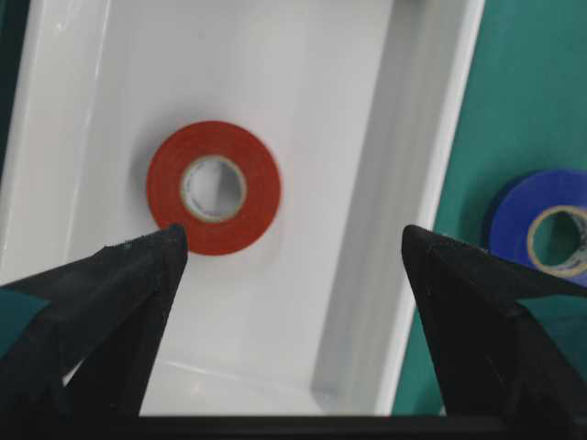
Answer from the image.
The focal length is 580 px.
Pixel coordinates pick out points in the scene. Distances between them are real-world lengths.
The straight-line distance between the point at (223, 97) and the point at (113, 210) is 91 mm.
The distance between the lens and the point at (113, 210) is 336 mm.
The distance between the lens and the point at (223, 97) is 328 mm.
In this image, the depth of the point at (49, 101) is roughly 308 mm.
